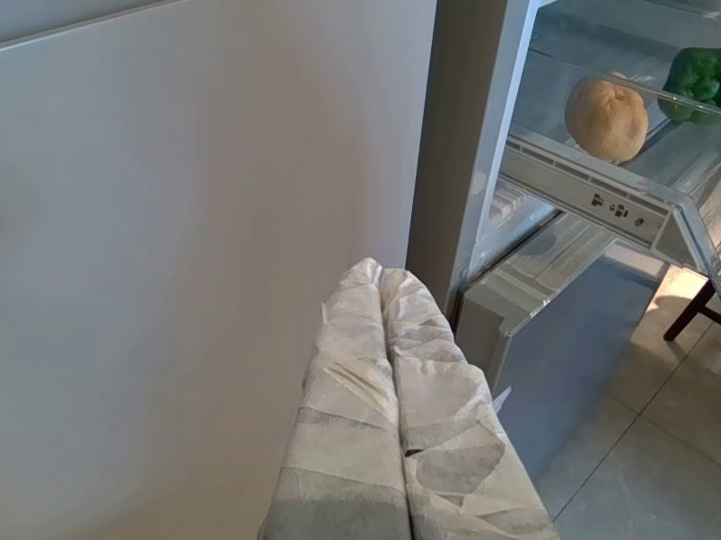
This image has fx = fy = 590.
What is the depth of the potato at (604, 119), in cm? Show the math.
Real size ~ 8.1 cm
Opposite edges: (565, 106), (645, 133)
Size in pixels = sqrt((645 - 565)**2 + (133 - 106)**2) = 84 px
Depth = focal length * real size / size in pixels = 590 * 8.1 / 84 = 56.9 cm
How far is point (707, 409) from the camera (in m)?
1.387
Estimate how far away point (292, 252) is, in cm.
37.5
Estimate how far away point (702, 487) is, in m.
1.250
